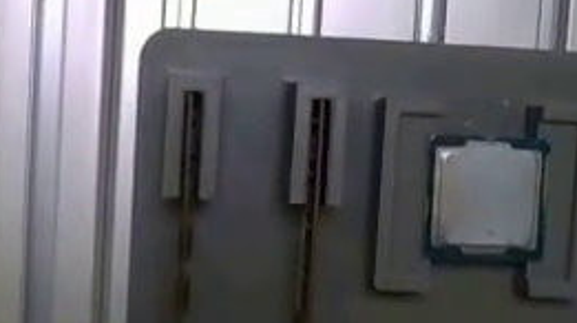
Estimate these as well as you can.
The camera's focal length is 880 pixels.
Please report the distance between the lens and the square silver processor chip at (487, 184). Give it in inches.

About 10.1 inches.

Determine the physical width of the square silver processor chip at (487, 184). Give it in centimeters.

About 3.3 centimeters.

